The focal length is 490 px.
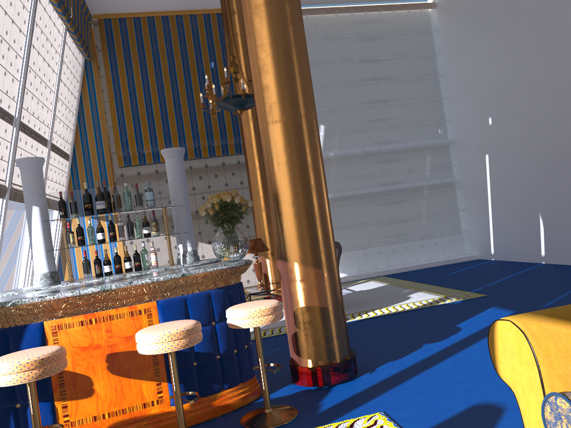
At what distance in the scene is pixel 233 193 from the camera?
149 inches

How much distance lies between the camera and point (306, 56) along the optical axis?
4023mm

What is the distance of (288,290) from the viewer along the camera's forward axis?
12.9 ft

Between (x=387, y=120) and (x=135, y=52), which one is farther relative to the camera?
(x=387, y=120)

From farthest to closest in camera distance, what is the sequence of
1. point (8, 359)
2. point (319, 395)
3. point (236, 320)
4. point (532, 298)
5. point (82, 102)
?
point (82, 102), point (532, 298), point (319, 395), point (236, 320), point (8, 359)

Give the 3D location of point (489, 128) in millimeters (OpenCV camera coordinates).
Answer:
(3804, -1785, 9716)

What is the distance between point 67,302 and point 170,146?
22.7 feet

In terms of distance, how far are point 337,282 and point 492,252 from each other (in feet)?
23.8

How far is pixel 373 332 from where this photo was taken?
5420 millimetres

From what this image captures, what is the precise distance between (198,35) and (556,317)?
9525mm

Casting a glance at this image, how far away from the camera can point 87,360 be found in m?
3.21

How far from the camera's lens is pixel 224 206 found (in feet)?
12.4

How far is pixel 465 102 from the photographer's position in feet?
34.2

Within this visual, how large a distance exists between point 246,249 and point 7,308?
162 centimetres

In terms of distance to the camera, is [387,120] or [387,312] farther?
[387,120]

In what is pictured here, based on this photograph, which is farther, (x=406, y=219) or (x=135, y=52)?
(x=406, y=219)

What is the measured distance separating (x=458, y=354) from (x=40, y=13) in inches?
275

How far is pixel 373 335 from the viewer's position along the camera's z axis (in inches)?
208

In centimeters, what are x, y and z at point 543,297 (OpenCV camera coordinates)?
(299, 94, 596)

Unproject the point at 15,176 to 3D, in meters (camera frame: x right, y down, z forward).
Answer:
(-3.82, -0.58, 6.72)

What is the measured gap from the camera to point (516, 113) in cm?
889

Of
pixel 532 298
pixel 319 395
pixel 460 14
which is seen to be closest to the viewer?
pixel 319 395

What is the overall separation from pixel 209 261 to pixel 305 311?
1309 millimetres
